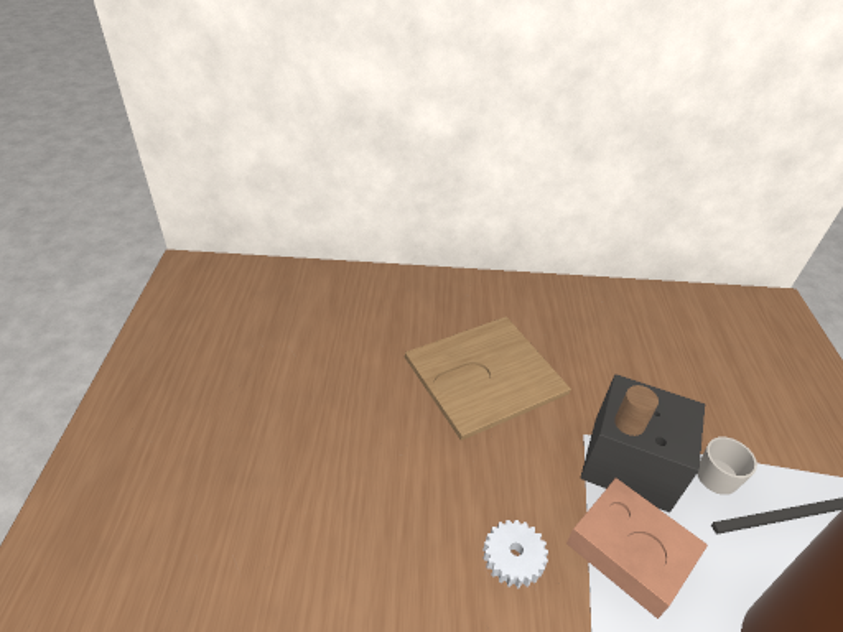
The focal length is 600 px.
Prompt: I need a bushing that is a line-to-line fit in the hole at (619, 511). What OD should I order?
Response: about 1.9 cm

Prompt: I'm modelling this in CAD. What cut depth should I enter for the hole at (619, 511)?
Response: about 0.4 cm

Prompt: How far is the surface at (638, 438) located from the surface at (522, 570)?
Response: about 15.7 cm

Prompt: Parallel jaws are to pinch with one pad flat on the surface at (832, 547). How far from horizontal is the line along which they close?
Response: about 2 deg

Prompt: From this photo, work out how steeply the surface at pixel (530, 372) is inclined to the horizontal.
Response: about 0 deg

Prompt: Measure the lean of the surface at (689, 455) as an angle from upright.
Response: about 90 deg

